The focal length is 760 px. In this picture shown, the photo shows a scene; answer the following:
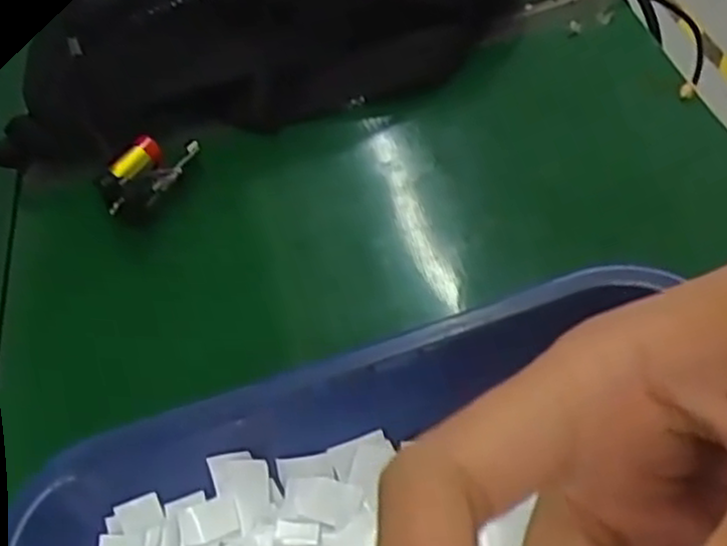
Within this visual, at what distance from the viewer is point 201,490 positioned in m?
0.266

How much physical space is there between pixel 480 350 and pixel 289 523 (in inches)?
3.41

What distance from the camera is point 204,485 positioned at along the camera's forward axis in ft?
0.872

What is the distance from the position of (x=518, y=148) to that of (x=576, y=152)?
0.026 metres

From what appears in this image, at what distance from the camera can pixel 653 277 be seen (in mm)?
258

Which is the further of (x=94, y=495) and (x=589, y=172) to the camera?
(x=589, y=172)

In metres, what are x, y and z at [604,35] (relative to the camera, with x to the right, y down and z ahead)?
(0.124, -0.122, 0.392)

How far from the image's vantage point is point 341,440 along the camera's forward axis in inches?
10.46

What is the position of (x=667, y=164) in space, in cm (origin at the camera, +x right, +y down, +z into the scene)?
(13.4, -4.8, 33.7)

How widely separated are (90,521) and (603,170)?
0.253 meters

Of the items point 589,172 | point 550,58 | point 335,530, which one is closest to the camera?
point 335,530

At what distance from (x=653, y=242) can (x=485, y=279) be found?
0.240 ft

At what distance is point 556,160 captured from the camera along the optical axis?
349 mm

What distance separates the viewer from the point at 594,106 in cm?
35.9

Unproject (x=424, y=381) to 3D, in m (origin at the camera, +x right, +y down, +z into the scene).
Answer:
(0.021, 0.038, 0.263)

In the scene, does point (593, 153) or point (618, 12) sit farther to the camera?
point (618, 12)

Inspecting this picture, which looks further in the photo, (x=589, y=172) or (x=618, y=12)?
(x=618, y=12)

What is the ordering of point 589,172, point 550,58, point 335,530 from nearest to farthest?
1. point 335,530
2. point 589,172
3. point 550,58

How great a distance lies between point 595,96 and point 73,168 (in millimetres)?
273

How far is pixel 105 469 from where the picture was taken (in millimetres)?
262

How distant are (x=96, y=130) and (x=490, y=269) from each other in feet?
0.712

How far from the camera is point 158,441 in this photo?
262 mm

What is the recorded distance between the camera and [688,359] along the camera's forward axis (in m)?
0.134
